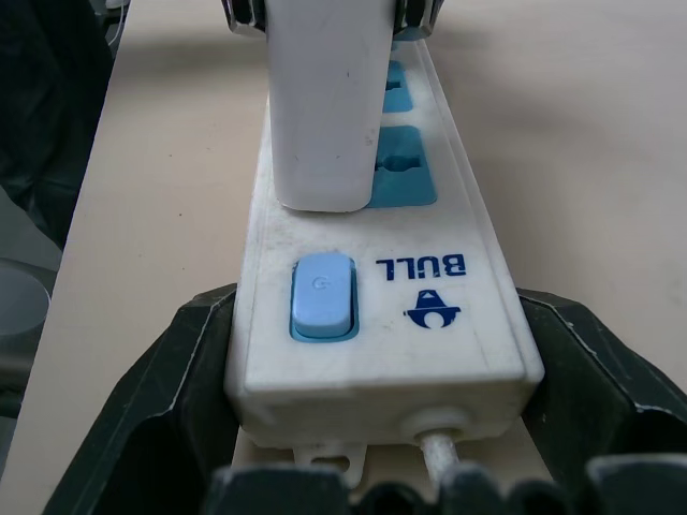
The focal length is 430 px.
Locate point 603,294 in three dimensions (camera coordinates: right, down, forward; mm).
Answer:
(83, 12, 131)

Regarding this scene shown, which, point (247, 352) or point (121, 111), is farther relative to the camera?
point (121, 111)

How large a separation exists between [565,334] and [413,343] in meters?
0.025

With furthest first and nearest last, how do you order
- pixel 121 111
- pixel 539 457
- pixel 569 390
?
pixel 121 111 > pixel 539 457 > pixel 569 390

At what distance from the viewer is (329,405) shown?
7.3 cm

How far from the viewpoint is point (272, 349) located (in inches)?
2.96

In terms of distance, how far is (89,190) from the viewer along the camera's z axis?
0.168m

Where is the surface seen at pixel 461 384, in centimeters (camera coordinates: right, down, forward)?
(2.1, 2.1, 7.1)

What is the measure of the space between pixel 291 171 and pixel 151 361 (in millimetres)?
47

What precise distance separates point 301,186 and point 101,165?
129mm

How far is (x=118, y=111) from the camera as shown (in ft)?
0.681

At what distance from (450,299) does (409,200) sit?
0.028 m

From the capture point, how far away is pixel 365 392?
71 mm

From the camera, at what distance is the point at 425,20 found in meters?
0.074

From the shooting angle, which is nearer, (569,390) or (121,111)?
(569,390)

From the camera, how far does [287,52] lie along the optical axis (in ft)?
0.241

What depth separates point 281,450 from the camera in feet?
0.309
